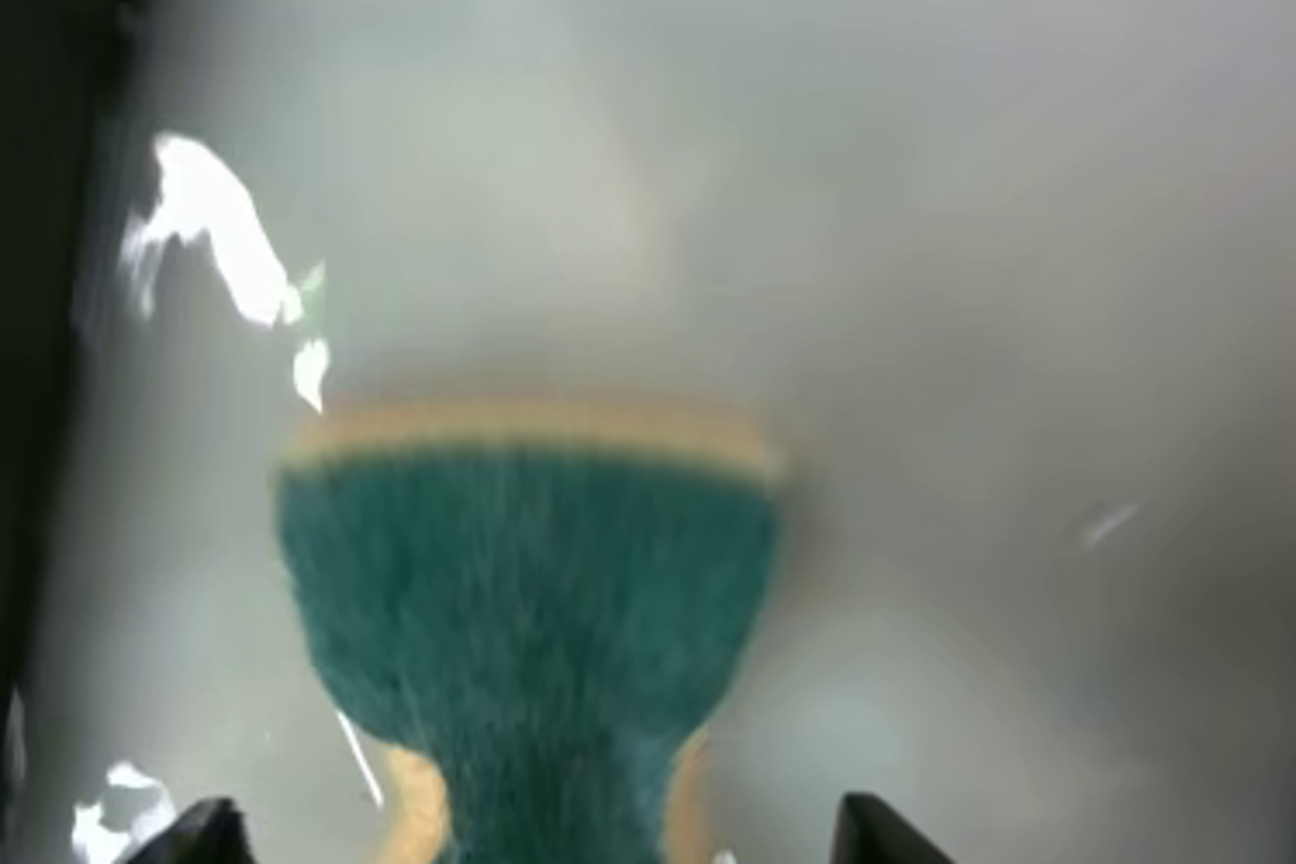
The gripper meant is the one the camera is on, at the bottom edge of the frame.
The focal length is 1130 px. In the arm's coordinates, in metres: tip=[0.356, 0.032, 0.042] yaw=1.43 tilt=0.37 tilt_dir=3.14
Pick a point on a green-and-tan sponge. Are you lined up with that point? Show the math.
Green-and-tan sponge: at (523, 544)
Spot straight below the gripper: (549, 733)
Gap right in the image ≈ -0.004 m
Gap up in the image ≈ 0.021 m
Image right, in the arm's axes = (cos(yaw), sin(yaw)) = (cos(1.43), sin(1.43)) = (0.140, 0.990)
Image up, in the arm's axes = (-sin(yaw), cos(yaw)) = (-0.990, 0.140)
Move = gap right · image right + gap up · image up = -0.004 · (0.140, 0.990) + 0.021 · (-0.990, 0.140) = (-0.021, -0.001) m
Target = tip + move = (0.356, 0.032) + (-0.021, -0.001) = (0.335, 0.031) m
Length of the move = √((-0.021)² + (-0.001)²) = 0.021 m
Lined up (within 0.02 m)? 0.021 ≥ 0.02, so no
